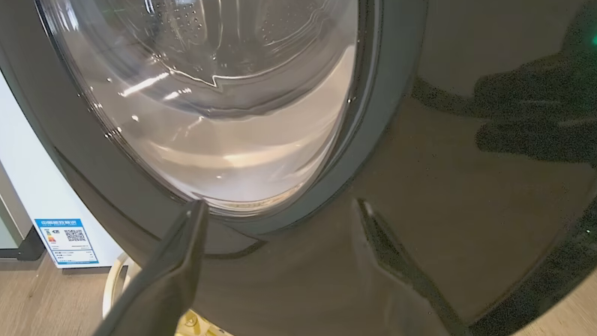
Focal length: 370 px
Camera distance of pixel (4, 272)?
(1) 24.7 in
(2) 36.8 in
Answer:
(1)
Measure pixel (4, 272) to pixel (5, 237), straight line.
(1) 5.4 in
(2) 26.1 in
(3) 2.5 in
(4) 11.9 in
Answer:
(1)
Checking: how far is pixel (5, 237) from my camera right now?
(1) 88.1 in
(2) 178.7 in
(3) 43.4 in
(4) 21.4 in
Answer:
(4)
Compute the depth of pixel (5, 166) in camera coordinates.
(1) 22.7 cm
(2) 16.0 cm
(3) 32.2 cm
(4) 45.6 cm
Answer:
(4)
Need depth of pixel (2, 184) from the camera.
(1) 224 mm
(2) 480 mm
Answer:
(2)
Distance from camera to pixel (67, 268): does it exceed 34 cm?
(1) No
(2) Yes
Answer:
(2)
